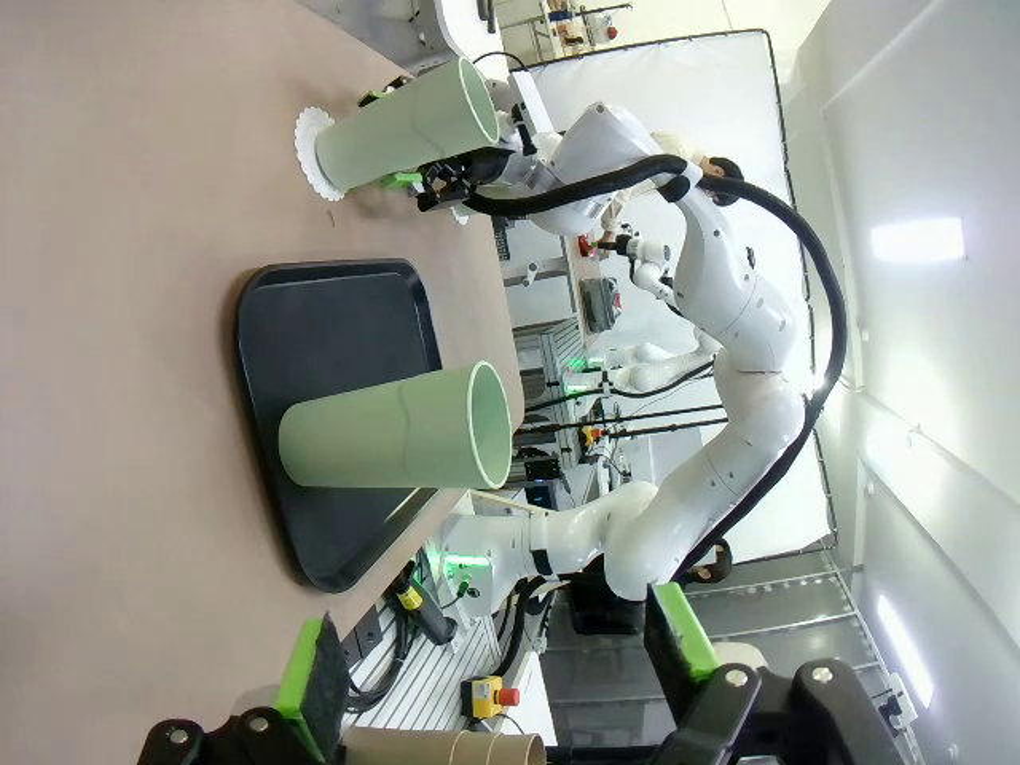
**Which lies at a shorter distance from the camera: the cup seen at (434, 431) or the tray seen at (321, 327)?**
the cup

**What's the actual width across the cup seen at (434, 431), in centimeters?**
7.0 centimeters

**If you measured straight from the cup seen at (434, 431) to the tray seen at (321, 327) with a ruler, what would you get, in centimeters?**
18.2 centimeters

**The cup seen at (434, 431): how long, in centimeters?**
16.8 centimeters

